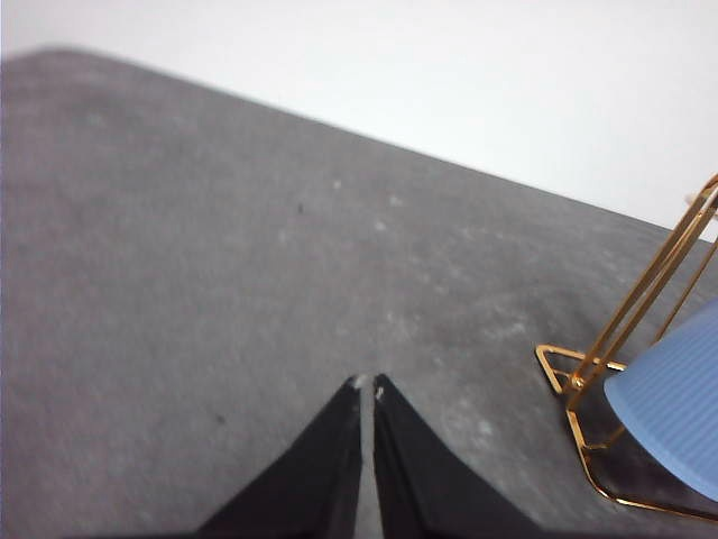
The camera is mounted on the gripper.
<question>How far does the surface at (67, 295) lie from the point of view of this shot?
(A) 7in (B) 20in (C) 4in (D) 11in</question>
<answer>(D)</answer>
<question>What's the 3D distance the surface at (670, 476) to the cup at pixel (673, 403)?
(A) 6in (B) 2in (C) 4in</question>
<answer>(C)</answer>
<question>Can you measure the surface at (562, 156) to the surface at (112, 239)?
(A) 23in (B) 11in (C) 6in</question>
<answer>(A)</answer>
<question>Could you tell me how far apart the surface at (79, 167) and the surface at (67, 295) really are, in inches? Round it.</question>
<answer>6in</answer>
